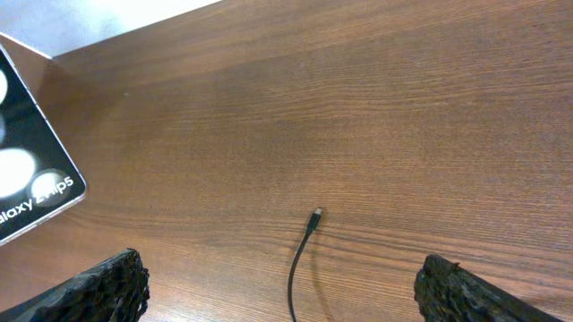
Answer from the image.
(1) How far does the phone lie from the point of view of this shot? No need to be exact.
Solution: ~198 mm
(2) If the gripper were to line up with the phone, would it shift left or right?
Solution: Left
